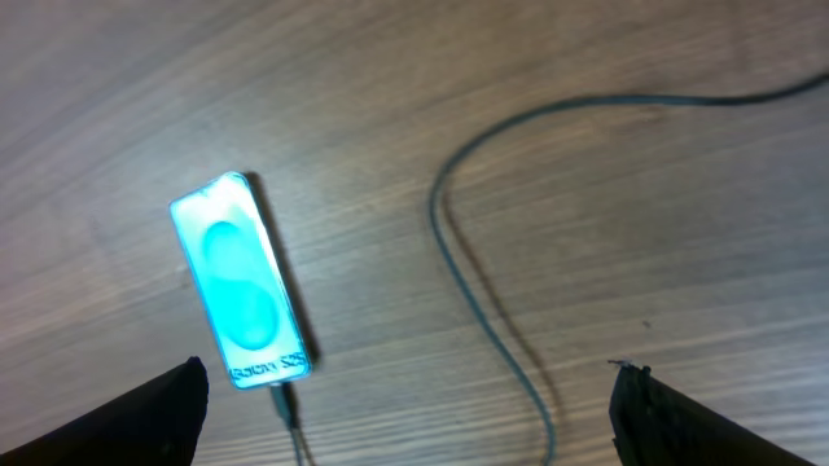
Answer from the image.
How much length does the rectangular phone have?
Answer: 145 mm
